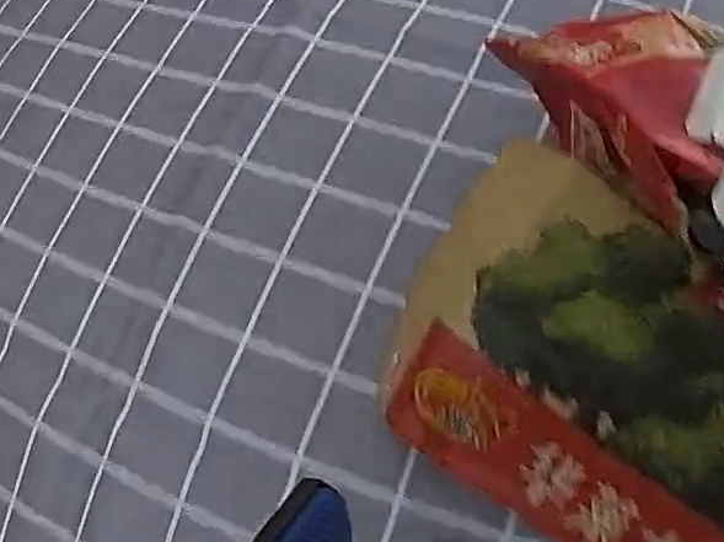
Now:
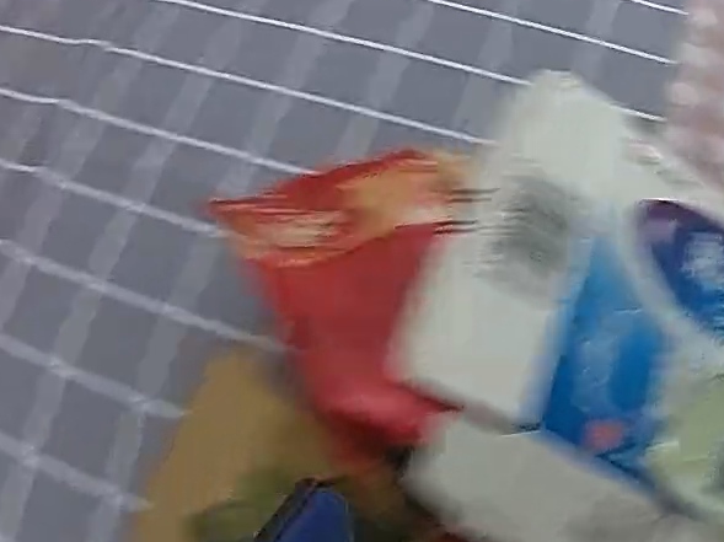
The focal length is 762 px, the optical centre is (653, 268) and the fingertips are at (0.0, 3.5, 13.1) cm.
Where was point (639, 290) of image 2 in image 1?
out of view
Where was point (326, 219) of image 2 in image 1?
[597, 47]
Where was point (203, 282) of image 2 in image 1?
[453, 119]
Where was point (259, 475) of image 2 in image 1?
[554, 227]
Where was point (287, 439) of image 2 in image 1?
[580, 201]
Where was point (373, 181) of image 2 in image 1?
[630, 26]
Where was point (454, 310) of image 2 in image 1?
out of view
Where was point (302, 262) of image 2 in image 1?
[587, 71]
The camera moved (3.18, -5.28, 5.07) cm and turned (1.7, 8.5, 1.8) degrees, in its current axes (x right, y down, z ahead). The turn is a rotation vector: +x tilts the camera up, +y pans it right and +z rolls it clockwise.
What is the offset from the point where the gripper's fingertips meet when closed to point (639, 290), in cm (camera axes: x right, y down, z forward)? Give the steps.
Same point in image 1: out of view, so can't triangulate
Depth by eye ≈ 19.6 cm
Right of the camera = (x - centre x) × depth / focal length = (639 - 653) × 19.6 / 762 = -0.4 cm
Down from the camera = (y - centre y) × depth / focal length = (290 - 268) × 19.6 / 762 = 0.6 cm
From the fingertips = (right, down, depth) - fingertips = (-0.4, 0.6, 19.6) - (0.0, 3.5, 13.1) = (-0.4, -2.9, 6.5) cm
Between the fingers? no
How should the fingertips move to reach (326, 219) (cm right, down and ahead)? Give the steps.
Same point in image 1: (597, 47)
Lens distortion: too large to triangulate
Depth by eye ≈ 19.1 cm
Right of the camera ≈ -8.8 cm
Down from the camera ≈ -1.3 cm
From the fingertips = (right, down, depth) - fingertips = (-8.8, -1.3, 19.1) - (0.0, 3.5, 13.1) = (-8.8, -4.8, 6.0) cm
Between the fingers? no
